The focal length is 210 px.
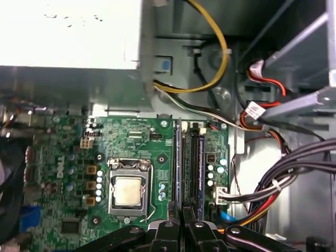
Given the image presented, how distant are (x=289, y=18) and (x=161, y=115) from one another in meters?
0.16

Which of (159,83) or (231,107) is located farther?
(231,107)

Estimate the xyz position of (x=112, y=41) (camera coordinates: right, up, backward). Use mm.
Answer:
(-31, 49, -116)

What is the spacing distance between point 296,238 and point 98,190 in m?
0.25

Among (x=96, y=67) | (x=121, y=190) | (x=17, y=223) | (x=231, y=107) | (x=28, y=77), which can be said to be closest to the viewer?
(x=96, y=67)

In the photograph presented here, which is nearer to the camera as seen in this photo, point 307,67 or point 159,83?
point 307,67

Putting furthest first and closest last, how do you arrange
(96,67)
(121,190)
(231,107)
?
(231,107)
(121,190)
(96,67)

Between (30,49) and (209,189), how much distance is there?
0.21m

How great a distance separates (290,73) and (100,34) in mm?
192

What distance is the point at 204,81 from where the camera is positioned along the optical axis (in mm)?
266

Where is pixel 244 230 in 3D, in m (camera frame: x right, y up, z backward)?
(0.039, -0.051, -0.104)

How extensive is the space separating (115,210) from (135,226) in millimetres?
148

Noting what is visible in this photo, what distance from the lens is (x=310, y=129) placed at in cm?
21.4

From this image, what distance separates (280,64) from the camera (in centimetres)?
19.3

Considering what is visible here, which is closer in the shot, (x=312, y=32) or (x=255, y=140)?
(x=312, y=32)

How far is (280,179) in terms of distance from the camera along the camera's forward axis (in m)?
0.20

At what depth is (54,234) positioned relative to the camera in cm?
24.3

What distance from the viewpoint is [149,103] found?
0.21 metres

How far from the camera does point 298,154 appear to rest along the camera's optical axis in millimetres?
191

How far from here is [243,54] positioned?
268 mm

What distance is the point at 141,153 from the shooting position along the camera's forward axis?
252 millimetres

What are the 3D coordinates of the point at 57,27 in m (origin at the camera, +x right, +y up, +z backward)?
(-0.063, 0.058, -0.117)

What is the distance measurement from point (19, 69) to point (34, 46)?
0.058 ft
